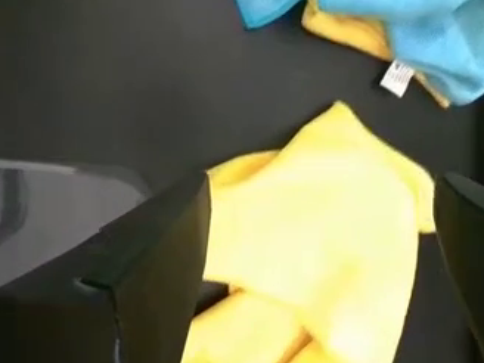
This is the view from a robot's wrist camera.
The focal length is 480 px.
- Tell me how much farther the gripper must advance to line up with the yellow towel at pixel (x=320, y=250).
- That'd be 19.9 centimetres.
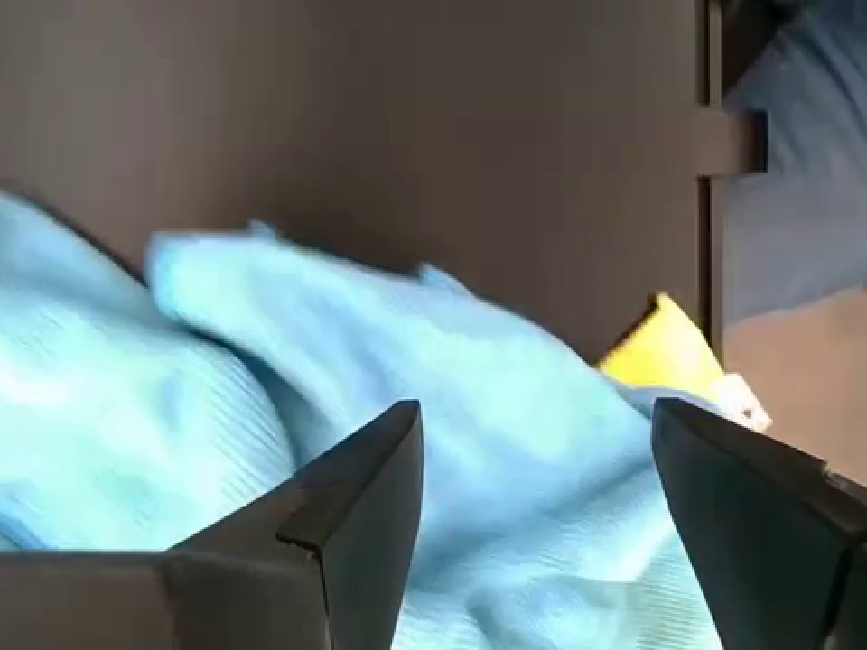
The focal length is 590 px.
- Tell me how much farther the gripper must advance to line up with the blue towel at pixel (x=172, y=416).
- That'd be 2.0 centimetres.
